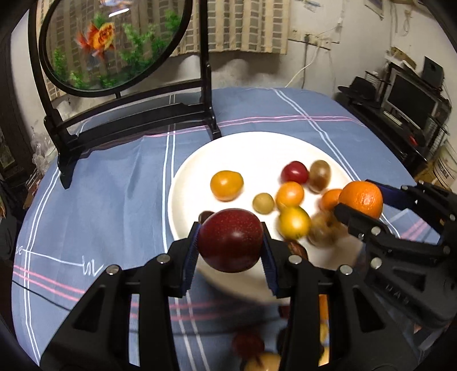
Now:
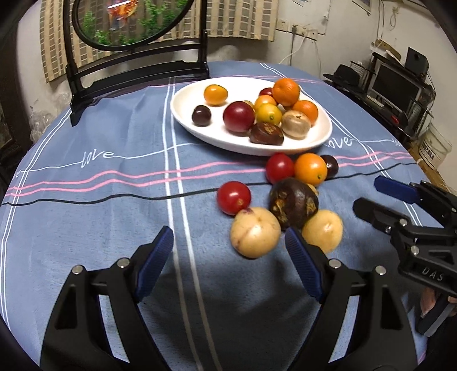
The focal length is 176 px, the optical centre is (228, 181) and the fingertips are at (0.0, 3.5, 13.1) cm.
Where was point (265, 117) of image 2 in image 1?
[290, 232]
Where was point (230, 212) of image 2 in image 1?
[243, 356]
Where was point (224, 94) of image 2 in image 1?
[238, 184]
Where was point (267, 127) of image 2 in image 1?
[292, 255]
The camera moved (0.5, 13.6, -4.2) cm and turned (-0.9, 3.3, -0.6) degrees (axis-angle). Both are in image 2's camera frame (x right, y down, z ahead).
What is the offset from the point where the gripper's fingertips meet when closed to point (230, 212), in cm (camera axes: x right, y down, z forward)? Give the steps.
Match in image 1: (243, 356)
Lens distortion: too large to triangulate
Depth ≈ 14.3 cm
Right of the camera = (x − centre x) × depth / focal length = (230 − 228) × 14.3 / 176 = 0.2 cm
Down from the camera = (y − centre y) × depth / focal length = (212 − 181) × 14.3 / 176 = 2.5 cm
Offset = (right, down, depth) − fingertips = (0.2, 2.5, 14.3) − (0.0, 3.5, 13.1) = (0.2, -1.0, 1.2) cm
Would the fingertips close on that exact spot? maybe
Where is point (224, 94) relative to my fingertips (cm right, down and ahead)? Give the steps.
Match in image 1: (238, 184)
Lens distortion: too large to triangulate
Depth ≈ 26.4 cm
Right of the camera ≈ -0.5 cm
Down from the camera ≈ -14.3 cm
Offset = (right, down, depth) − fingertips = (-0.5, -14.3, 26.4) − (0.0, 3.5, 13.1) = (-0.5, -17.8, 13.3) cm
Would the fingertips close on that exact spot? no
